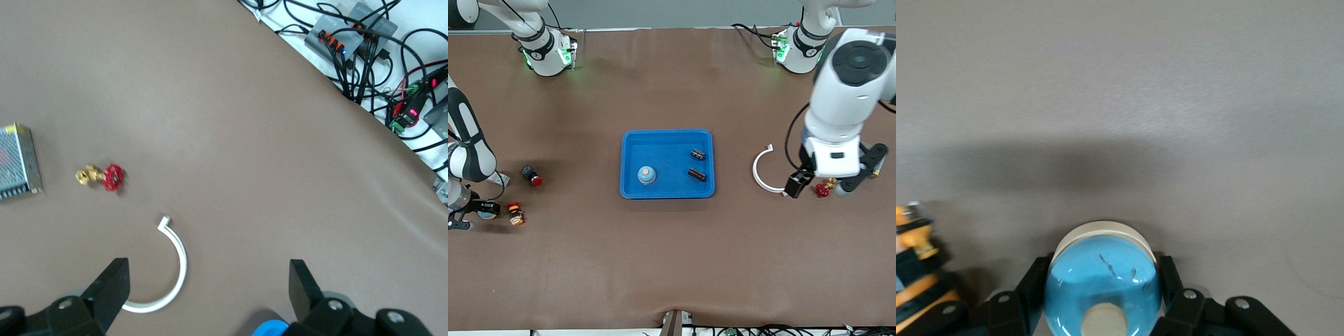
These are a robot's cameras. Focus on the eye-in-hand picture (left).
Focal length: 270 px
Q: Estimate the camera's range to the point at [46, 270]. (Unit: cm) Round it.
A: Roughly 51 cm.
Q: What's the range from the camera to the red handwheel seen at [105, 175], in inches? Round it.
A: 19 in, roughly.
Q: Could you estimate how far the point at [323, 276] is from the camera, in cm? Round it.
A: The point at [323, 276] sits about 51 cm away.
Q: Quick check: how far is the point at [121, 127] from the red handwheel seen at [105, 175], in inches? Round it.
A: They're about 4 in apart.
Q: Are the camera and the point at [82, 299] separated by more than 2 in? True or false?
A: True
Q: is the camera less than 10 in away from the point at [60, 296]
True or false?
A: False
